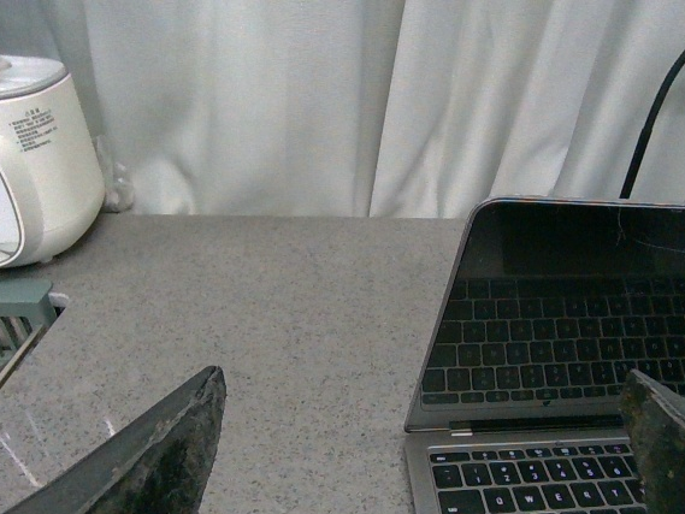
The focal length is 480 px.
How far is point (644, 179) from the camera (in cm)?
66.3
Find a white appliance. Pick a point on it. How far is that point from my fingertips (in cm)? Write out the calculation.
Where the fingertips would meet: at (424, 383), depth ≈ 10.2 cm
White appliance: at (47, 189), depth ≈ 46.0 cm
Ahead = object depth - fingertip depth = 46.0 - 10.2 = 35.8 cm
Right of the fingertips ≈ -32.8 cm
Down from the fingertips ≈ -12.2 cm
Straight-line distance = √(ahead² + right² + down²) = √(35.8² + (-32.8)² + (-12.2)²) = 50.1 cm
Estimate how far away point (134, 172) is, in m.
0.629
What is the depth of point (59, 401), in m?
0.353
